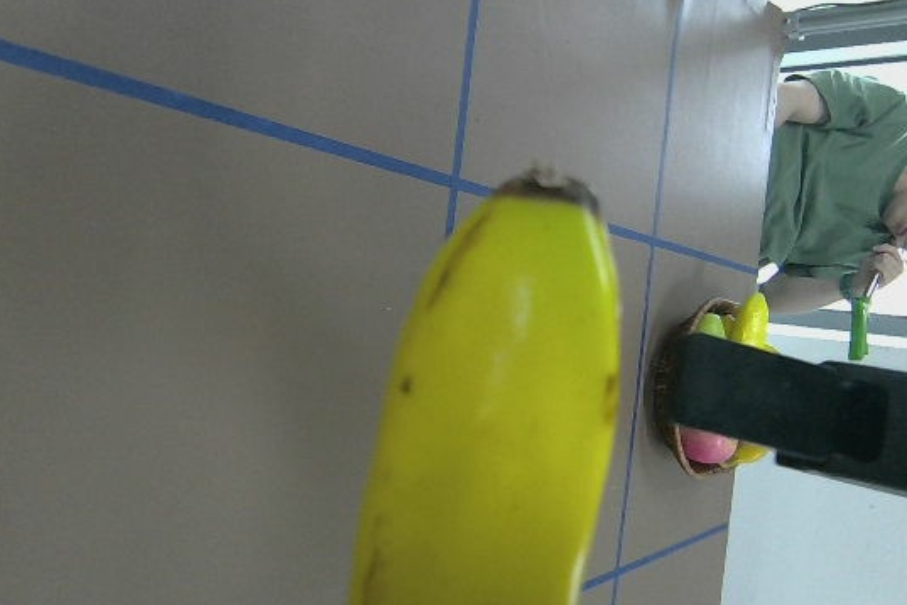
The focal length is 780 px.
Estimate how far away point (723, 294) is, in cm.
112.7
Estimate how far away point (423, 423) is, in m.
0.138
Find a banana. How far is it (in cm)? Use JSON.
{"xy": [492, 457], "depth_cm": 13.1}
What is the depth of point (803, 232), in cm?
179.5
